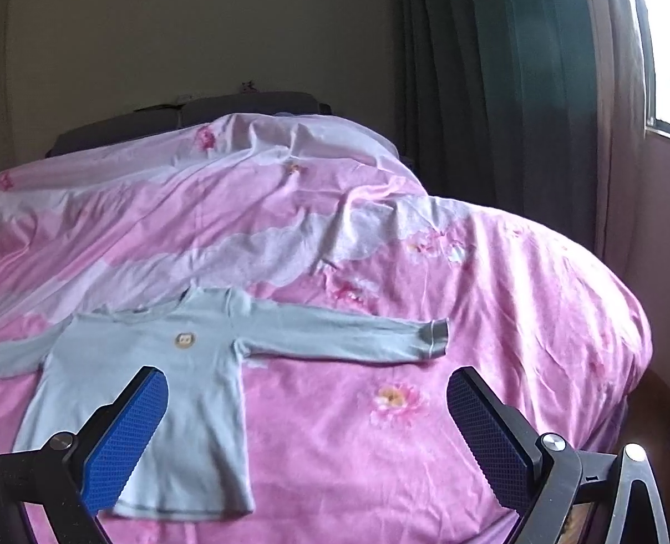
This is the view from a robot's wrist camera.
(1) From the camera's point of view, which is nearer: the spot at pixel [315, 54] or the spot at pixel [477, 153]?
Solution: The spot at pixel [477, 153].
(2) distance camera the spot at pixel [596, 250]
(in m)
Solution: 1.12 meters.
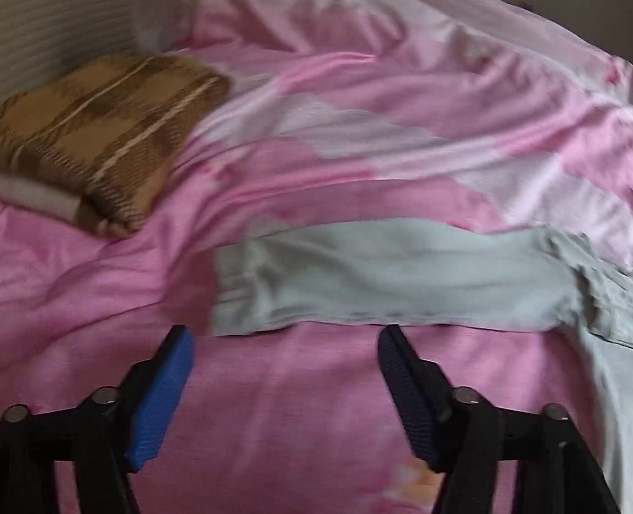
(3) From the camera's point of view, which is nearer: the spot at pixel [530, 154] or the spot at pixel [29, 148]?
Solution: The spot at pixel [29, 148].
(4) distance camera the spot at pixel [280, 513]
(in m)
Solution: 0.12 meters.
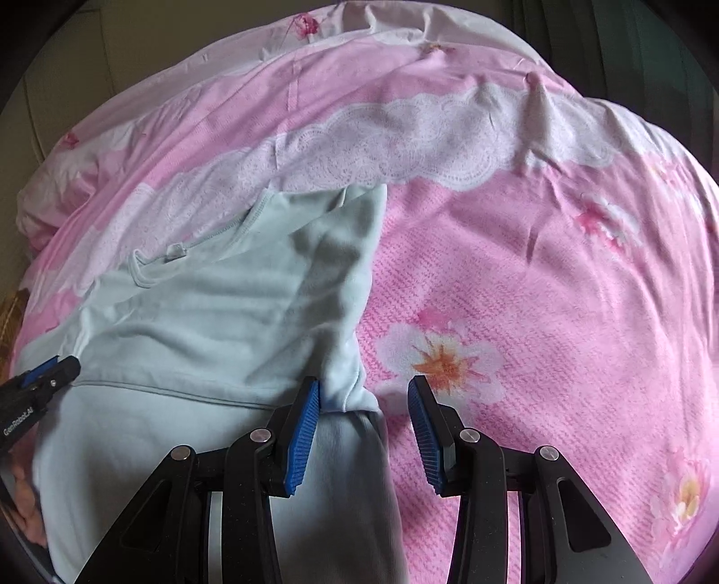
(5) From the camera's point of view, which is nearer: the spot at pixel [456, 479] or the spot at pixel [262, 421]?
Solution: The spot at pixel [456, 479].
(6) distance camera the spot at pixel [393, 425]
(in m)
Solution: 0.11 meters.
